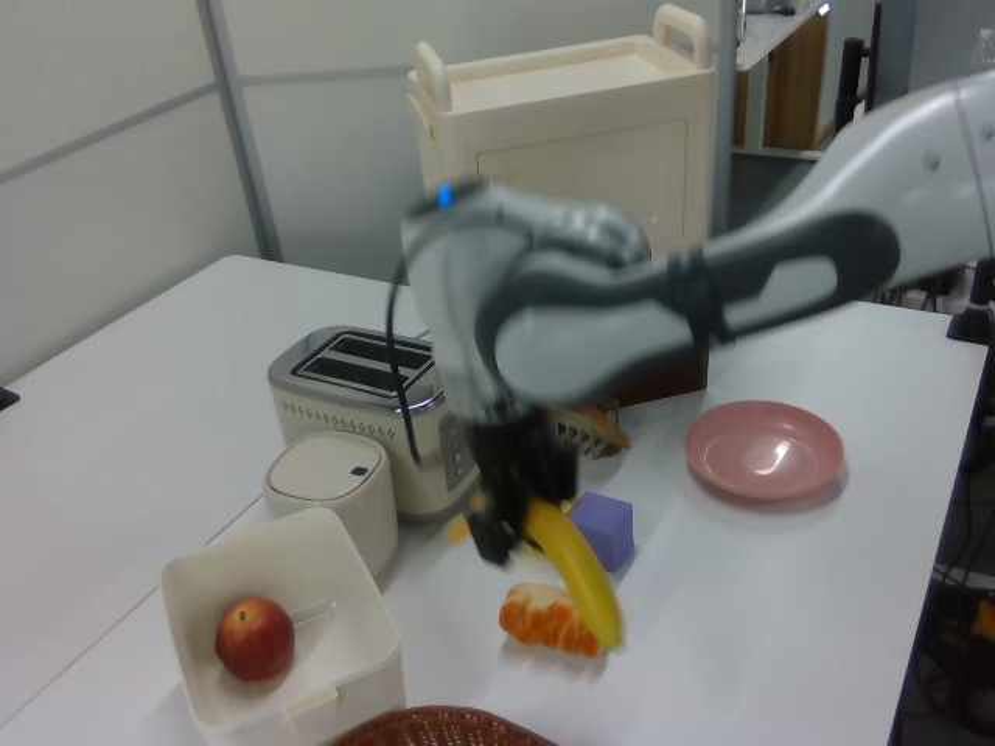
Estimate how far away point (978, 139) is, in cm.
52.9
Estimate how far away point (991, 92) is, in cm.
53.5
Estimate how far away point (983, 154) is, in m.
0.529
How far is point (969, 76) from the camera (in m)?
0.557
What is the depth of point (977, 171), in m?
0.531
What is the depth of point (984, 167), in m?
0.529
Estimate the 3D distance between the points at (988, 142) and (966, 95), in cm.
3.4
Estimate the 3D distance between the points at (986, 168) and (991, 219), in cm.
3.1
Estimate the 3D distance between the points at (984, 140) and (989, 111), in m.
0.018
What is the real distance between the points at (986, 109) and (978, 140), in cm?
1.9
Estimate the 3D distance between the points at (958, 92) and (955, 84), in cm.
1.1
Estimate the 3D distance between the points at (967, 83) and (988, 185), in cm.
6.6
